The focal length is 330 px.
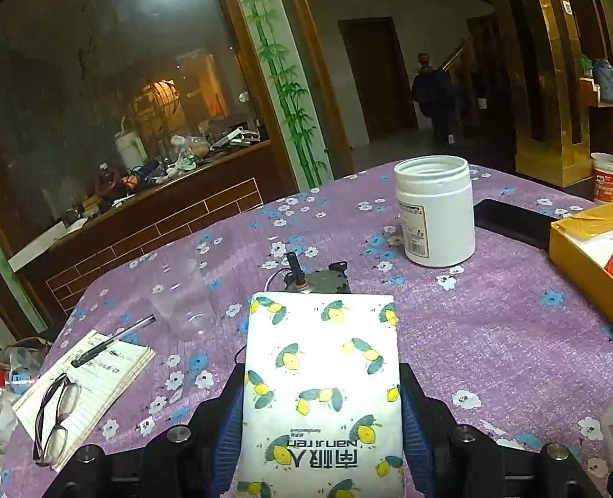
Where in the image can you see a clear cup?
[181, 300]

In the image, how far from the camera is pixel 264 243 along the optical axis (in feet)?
1.600

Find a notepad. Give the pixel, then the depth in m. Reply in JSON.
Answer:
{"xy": [99, 389], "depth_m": 0.294}

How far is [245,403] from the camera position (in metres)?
0.093

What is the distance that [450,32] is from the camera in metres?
4.117

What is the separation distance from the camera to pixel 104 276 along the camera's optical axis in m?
0.630

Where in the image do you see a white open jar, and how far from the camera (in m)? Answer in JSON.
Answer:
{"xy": [436, 209], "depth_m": 0.307}

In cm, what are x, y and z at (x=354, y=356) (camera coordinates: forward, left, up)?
(10.0, -1.5, -3.4)

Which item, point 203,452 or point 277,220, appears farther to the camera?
point 277,220

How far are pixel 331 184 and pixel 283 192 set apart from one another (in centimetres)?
58.0

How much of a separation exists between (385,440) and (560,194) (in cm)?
51.3

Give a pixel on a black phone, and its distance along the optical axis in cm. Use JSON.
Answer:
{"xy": [512, 222], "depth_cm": 36.6}

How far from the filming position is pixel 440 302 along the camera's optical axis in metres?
0.279

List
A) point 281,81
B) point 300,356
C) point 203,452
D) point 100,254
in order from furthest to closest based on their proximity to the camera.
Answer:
point 281,81 > point 100,254 > point 300,356 > point 203,452

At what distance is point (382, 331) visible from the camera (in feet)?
0.343

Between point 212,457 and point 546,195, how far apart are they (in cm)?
53.6

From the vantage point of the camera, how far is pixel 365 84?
444.6 cm

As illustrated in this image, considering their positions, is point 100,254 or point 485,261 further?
point 100,254

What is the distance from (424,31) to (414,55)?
0.485m

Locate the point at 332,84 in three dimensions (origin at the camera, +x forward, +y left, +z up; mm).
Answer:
(1191, -96, 660)

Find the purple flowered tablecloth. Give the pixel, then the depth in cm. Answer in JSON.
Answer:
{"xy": [486, 341], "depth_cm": 22.5}

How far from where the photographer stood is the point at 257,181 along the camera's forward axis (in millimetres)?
1201
